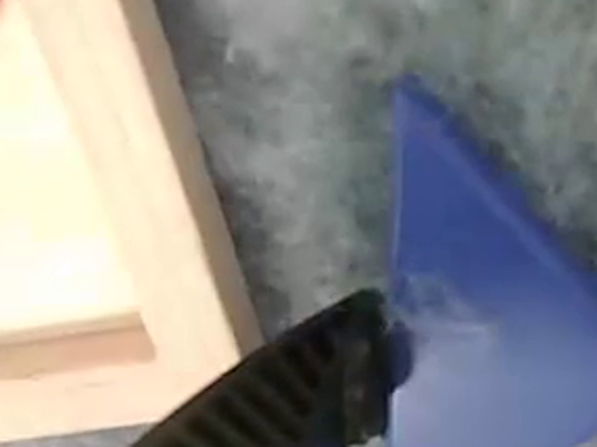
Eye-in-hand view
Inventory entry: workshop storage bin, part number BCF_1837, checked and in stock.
How far are the surface at (368, 26) and the surface at (222, 191) from each other (cm)? -> 3.0 cm.
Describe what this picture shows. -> A black ribbed gripper finger is next to a blue, pointed flat object, with a pale wooden box or tray on the left, all over a mottled grey-green surface.
What's the range from the camera to the dark blue triangle at (491, 303) (cm)? -> 11.7 cm.
From the dark blue triangle at (491, 303), how far is the tray at (3, 241) (cm)? -> 6.5 cm.
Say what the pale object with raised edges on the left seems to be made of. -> Wood
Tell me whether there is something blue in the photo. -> Yes, there is.
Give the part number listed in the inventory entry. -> The part number is BCF_1837.
